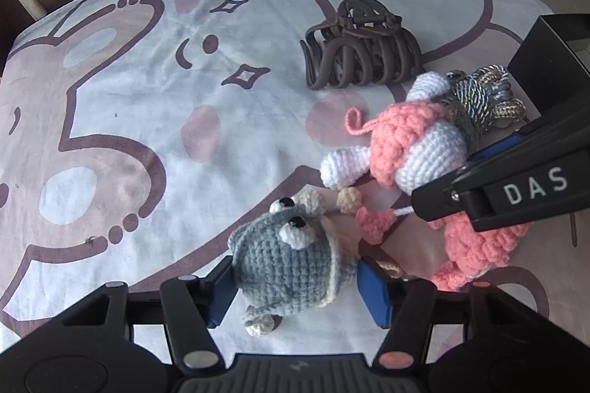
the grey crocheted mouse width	5 cm
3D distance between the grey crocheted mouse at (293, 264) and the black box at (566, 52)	25 cm
